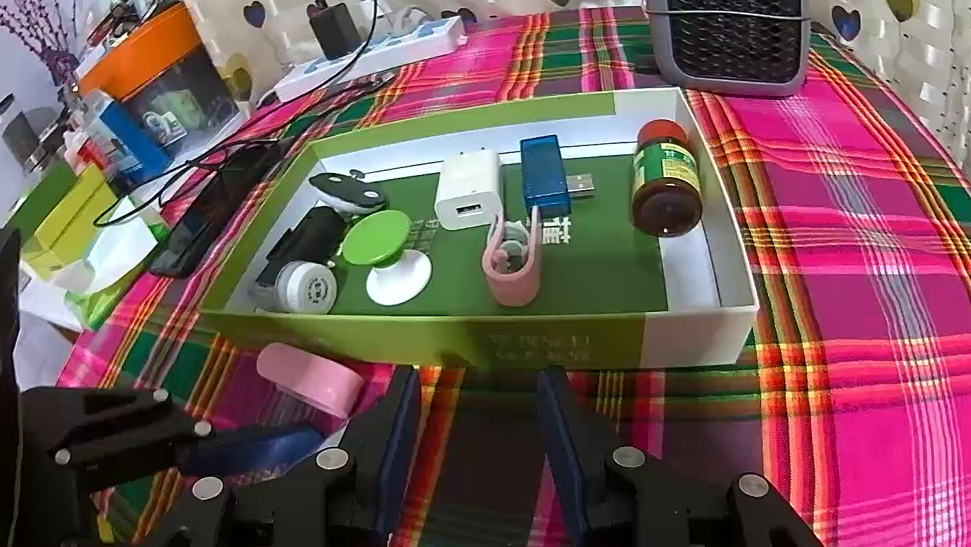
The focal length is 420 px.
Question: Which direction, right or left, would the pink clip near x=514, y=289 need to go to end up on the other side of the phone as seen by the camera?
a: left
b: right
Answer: a

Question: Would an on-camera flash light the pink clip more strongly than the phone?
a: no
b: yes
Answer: b

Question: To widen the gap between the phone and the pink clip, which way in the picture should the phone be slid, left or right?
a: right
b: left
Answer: b

